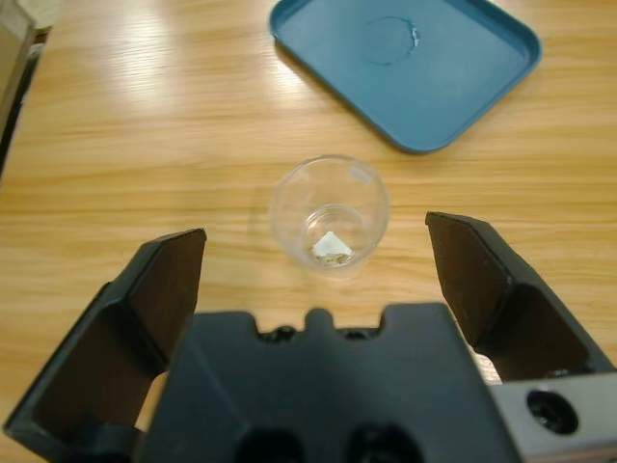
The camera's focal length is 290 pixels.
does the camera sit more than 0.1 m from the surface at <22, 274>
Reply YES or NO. YES
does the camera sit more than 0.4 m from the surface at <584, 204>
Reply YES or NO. NO
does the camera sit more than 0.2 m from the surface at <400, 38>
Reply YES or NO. YES
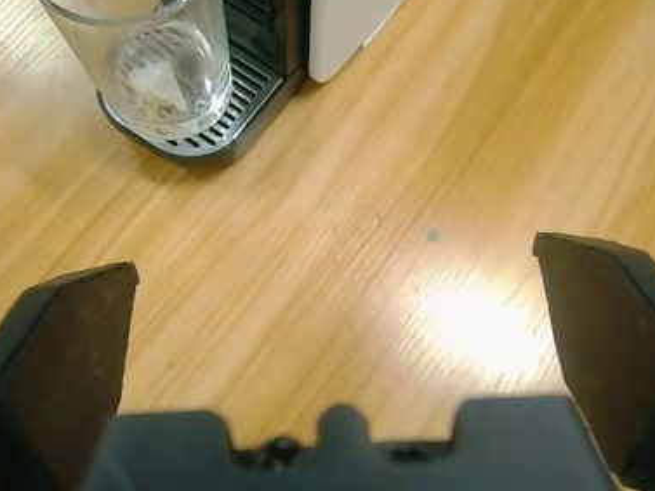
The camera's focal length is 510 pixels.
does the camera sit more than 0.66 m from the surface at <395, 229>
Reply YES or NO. NO
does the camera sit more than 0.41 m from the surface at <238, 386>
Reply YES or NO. NO
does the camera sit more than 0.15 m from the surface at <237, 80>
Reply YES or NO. YES
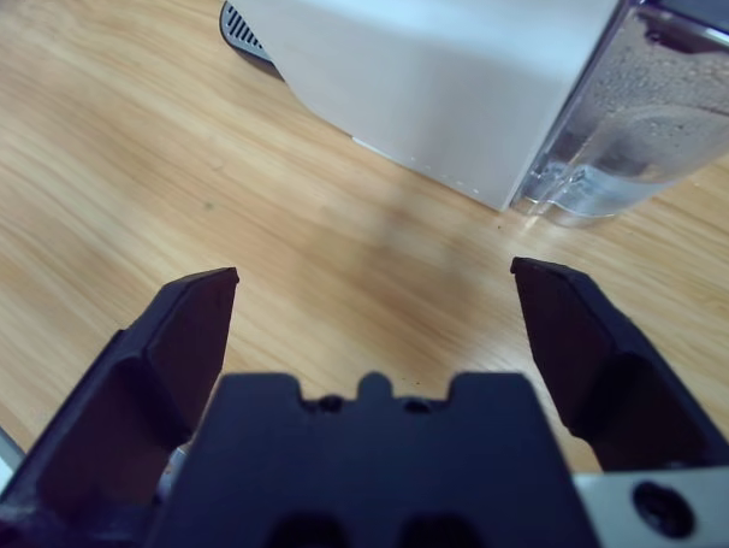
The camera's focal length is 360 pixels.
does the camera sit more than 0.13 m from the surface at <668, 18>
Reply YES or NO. NO
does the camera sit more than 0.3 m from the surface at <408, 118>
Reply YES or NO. NO
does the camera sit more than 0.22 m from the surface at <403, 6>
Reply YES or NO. NO
